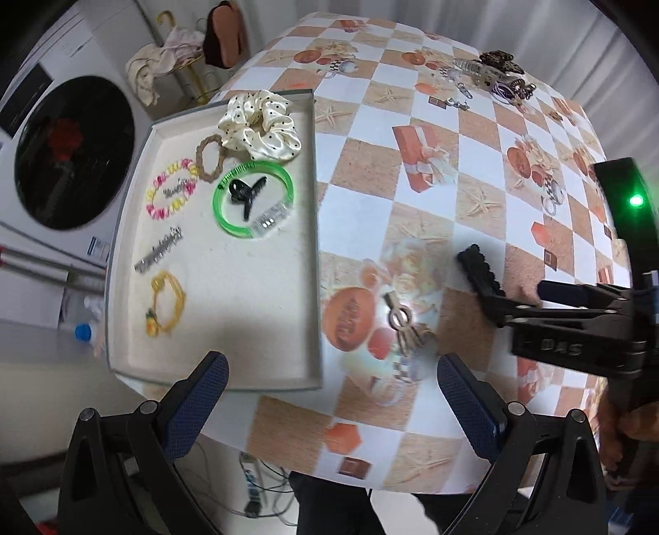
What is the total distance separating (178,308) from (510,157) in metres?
0.423

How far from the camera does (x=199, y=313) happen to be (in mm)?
204

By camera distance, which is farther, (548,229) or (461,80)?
(461,80)

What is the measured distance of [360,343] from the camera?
8.03 inches

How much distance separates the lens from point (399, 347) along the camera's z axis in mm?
203

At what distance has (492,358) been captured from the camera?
198 millimetres

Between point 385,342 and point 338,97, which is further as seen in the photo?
point 338,97

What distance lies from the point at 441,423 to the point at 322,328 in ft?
0.458

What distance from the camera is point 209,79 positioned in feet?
2.494

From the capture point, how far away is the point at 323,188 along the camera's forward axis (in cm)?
23.3

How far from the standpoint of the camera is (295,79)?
0.270 m

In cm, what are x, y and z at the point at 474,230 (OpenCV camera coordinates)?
(14.3, -5.1, 22.3)

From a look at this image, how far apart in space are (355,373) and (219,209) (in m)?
0.191

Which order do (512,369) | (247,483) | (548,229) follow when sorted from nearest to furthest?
(512,369) < (548,229) < (247,483)

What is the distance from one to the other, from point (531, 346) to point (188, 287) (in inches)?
10.33

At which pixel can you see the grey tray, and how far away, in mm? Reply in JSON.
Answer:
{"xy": [314, 247], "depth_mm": 217}

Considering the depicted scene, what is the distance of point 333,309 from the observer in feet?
0.690

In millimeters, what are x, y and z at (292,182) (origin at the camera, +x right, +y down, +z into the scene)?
(-38, -95, 229)
